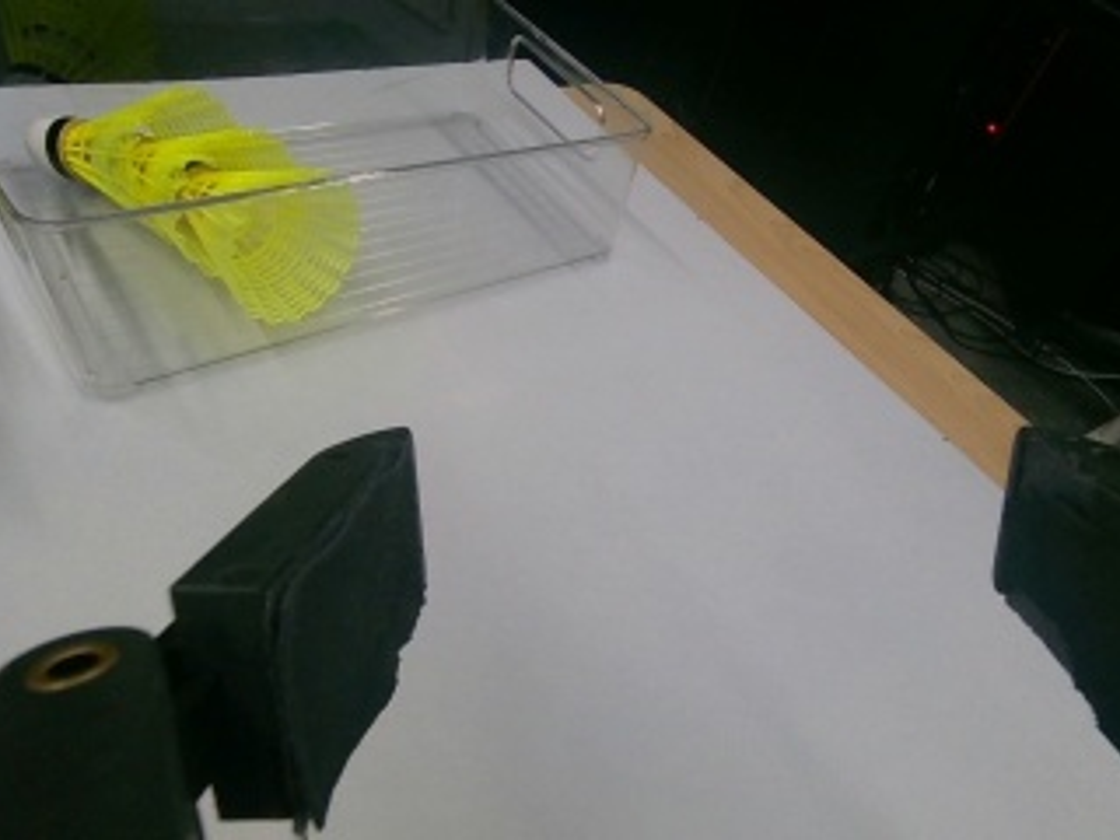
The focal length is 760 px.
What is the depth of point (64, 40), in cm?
32.5
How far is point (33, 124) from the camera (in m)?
0.32
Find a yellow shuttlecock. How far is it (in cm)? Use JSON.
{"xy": [162, 152], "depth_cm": 30.3}
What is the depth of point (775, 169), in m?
1.53
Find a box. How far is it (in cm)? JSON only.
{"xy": [418, 96], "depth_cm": 45.9}
